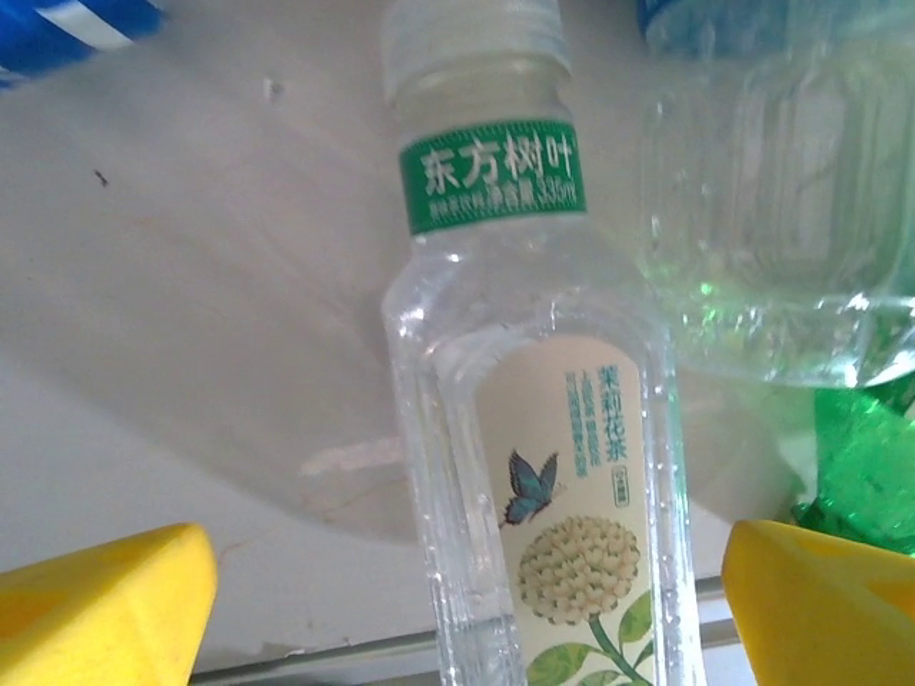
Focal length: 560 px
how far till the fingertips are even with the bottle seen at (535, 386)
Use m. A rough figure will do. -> 0.02 m.
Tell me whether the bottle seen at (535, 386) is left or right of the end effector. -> Right, I think.
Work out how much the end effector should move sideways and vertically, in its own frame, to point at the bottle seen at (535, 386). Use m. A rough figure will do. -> It's 0.01 m to the right and 0.02 m up.
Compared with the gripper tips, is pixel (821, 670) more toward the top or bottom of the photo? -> Pixel (821, 670) is closer to the bottom edge than the gripper tips.
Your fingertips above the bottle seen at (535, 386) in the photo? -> No.
